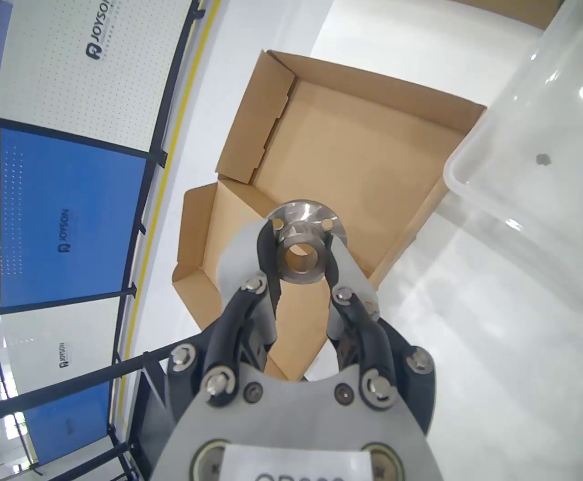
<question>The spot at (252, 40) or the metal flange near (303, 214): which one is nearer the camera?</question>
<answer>The metal flange near (303, 214) is nearer.</answer>
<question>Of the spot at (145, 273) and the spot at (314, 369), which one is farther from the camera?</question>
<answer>The spot at (145, 273) is more distant.</answer>
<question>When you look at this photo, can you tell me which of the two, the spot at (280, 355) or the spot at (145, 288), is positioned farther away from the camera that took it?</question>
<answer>Farther: the spot at (145, 288)</answer>
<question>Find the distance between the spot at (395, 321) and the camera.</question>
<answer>About 270 millimetres from the camera.</answer>
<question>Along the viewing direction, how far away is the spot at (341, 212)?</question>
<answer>301 millimetres from the camera.</answer>
